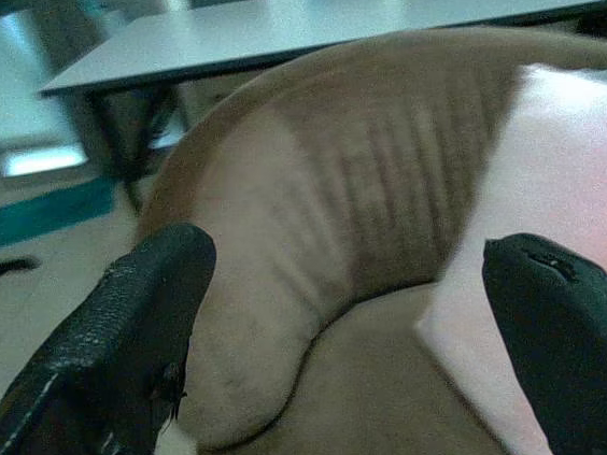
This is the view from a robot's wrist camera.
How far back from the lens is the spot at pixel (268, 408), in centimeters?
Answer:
Approximately 52.4 centimeters.
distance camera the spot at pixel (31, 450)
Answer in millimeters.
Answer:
71 millimeters from the camera.
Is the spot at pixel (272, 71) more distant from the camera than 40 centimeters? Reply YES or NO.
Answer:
YES
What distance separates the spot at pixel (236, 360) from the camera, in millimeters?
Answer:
The spot at pixel (236, 360) sits about 481 millimeters away.
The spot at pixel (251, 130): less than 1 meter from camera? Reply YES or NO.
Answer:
YES
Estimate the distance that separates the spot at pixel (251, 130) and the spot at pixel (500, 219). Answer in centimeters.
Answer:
I'd say 32.5 centimeters.
